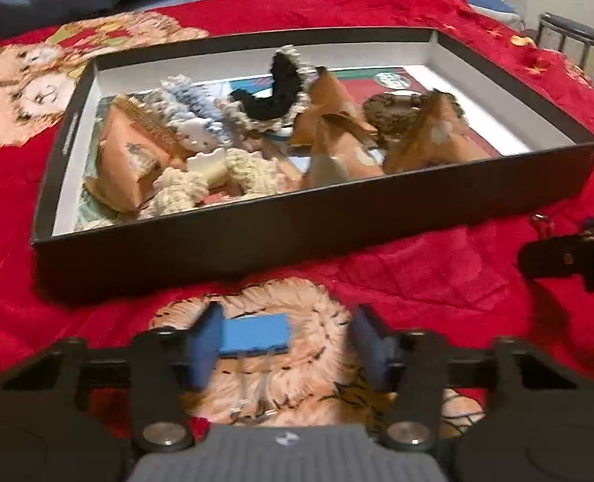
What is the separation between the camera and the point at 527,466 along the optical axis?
0.049m

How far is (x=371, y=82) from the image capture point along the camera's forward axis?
321 millimetres

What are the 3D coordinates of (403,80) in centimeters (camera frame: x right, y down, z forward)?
(9.1, -13.4, 32.8)

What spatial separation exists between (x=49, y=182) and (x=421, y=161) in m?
0.187

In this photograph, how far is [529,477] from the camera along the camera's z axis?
1.84 inches

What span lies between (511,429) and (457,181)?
0.150 m

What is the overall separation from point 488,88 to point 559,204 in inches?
5.19

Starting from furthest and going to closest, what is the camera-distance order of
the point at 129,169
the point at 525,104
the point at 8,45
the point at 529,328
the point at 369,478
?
1. the point at 8,45
2. the point at 525,104
3. the point at 129,169
4. the point at 529,328
5. the point at 369,478

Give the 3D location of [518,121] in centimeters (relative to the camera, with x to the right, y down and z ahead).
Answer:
(17.4, -9.1, 28.5)

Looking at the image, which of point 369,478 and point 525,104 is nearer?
point 369,478

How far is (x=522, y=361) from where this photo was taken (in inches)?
3.41

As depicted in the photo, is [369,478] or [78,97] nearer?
[369,478]

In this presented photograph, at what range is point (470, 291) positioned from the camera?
179 mm

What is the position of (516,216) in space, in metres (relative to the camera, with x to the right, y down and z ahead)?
(0.129, -0.013, 0.222)

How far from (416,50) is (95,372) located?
1.237ft

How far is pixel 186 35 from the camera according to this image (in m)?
0.428

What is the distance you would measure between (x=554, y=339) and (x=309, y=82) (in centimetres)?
19.4

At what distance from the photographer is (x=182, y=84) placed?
0.792 feet

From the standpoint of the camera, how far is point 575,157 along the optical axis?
0.688 feet

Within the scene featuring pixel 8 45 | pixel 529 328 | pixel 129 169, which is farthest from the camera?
pixel 8 45

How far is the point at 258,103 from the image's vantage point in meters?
0.226

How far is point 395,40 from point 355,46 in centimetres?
4.2

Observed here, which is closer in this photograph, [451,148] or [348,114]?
[451,148]
